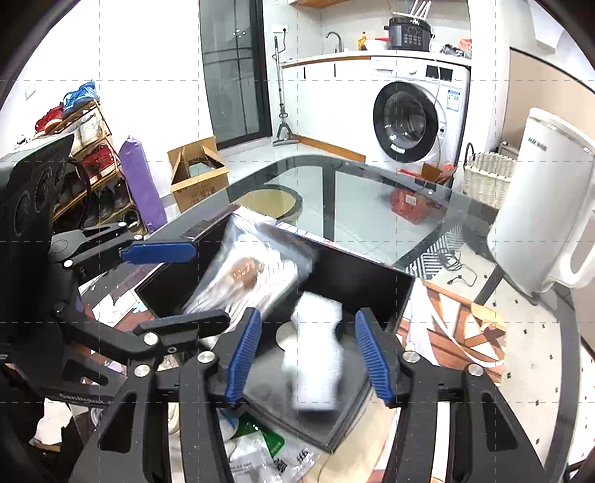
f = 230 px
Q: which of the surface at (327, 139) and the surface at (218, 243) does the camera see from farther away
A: surface at (327, 139)
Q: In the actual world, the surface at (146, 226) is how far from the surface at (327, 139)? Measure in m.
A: 1.551
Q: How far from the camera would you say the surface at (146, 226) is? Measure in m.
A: 1.047
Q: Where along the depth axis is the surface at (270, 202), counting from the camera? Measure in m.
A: 0.471
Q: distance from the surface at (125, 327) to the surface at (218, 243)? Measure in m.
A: 0.161
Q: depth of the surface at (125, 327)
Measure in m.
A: 0.193
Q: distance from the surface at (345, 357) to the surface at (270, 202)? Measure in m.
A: 0.375
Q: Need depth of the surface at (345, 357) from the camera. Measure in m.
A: 0.173
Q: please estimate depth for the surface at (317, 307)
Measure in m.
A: 0.182
